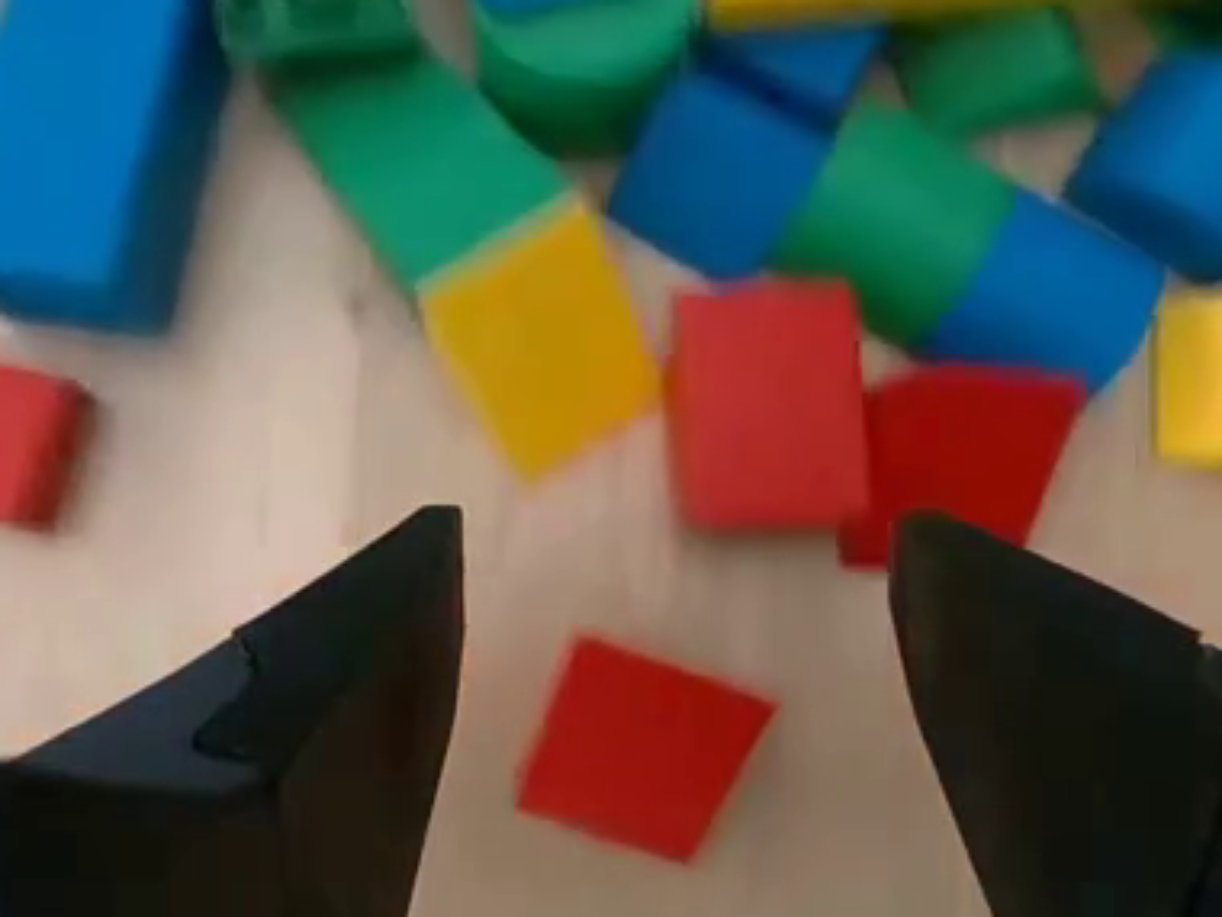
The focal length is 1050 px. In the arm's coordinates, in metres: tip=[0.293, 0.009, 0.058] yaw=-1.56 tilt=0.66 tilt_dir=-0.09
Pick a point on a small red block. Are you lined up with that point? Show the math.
Small red block: at (644, 744)
Spot straight below the gripper: (617, 627)
Gap right in the picture ≈ 0.004 m
Gap up in the picture ≈ -0.019 m
Picture right, in the arm's axes = (cos(yaw), sin(yaw)) = (cos(-1.56), sin(-1.56)) = (0.011, -1.000)
Picture up, in the arm's axes = (-sin(yaw), cos(yaw)) = (1.000, 0.011)
Move = gap right · picture right + gap up · picture up = 0.004 · (0.011, -1.000) + (-0.019) · (1.000, 0.011) = (-0.019, -0.004) m
Target = tip + move = (0.293, 0.009) + (-0.019, -0.004) = (0.274, 0.005) m
Length of the move = √((-0.019)² + (-0.004)²) = 0.019 m
Lined up (within 0.02 m)? 0.019 < 0.02, so yes
